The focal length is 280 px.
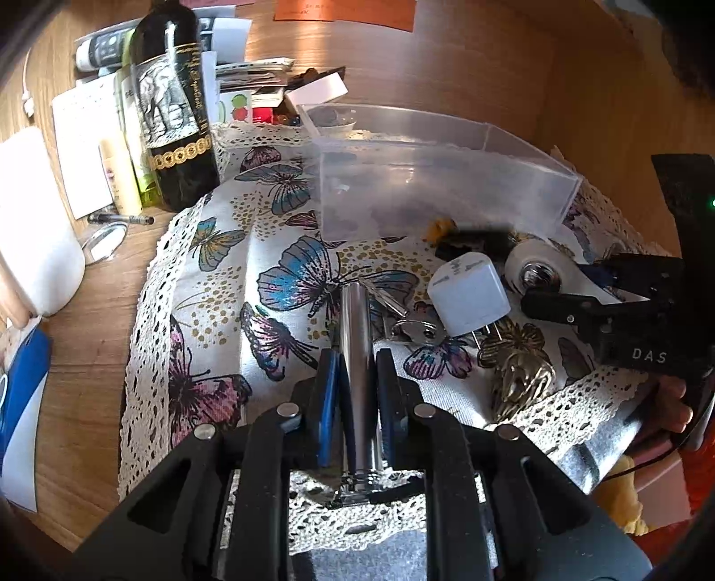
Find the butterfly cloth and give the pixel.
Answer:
(215,286)

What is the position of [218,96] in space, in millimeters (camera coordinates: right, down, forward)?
(-146, -203, 208)

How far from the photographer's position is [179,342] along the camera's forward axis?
0.397 feet

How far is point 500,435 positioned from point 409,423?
2.7cm

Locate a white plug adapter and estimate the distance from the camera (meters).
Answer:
(469, 295), 0.122 meters

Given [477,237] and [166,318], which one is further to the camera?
[477,237]

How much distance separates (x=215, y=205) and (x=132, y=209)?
4.77 inches

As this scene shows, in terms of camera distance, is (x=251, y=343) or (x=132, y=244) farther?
(x=132, y=244)

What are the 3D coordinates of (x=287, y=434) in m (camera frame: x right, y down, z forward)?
(-0.020, 0.040, 0.067)

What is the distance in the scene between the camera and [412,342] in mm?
139

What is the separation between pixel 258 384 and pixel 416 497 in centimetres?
8.2

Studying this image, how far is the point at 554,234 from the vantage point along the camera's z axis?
24.5cm

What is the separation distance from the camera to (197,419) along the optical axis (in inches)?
3.76

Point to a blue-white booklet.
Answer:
(23, 402)

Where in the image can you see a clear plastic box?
(429,174)

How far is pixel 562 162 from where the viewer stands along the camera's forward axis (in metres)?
0.372

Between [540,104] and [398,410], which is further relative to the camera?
[540,104]

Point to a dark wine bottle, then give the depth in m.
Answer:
[172, 112], 0.156 m

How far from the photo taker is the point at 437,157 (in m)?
0.152

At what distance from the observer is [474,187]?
17.9cm

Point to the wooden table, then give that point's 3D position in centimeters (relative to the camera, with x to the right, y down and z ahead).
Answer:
[447,67], at (14.8, -36.8, 32.6)

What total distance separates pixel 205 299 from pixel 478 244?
0.190 metres

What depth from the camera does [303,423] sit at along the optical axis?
0.071m
